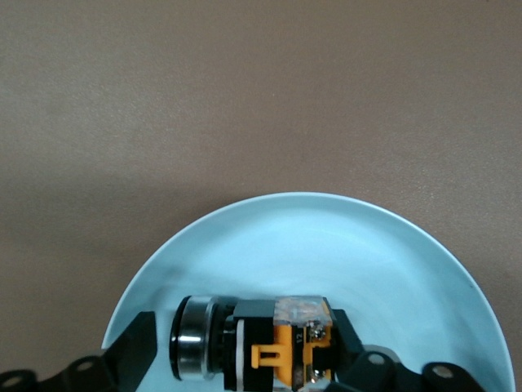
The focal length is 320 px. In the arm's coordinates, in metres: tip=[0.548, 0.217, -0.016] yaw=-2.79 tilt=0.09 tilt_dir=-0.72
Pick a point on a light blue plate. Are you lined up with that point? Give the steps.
Light blue plate: at (410, 300)
Spot straight below the gripper: (243, 319)
Error right in the picture ≈ 0.082 m
Error up in the picture ≈ 0.012 m
Picture right, in the arm's axes = (cos(yaw), sin(yaw)) = (cos(-2.79), sin(-2.79)) = (-0.939, -0.344)
Picture up, in the arm's axes = (-sin(yaw), cos(yaw)) = (0.344, -0.939)
Move = error right × picture right + error up × picture up = 0.082 × (-0.939, -0.344) + 0.012 × (0.344, -0.939) = (-0.073, -0.039) m
Target = tip + move = (0.548, 0.217) + (-0.073, -0.039) = (0.475, 0.178) m
Distance to move = √((-0.073)² + (-0.039)²) = 0.083 m
Lined up (within 0.02 m)? 0.083 ≥ 0.02, so no
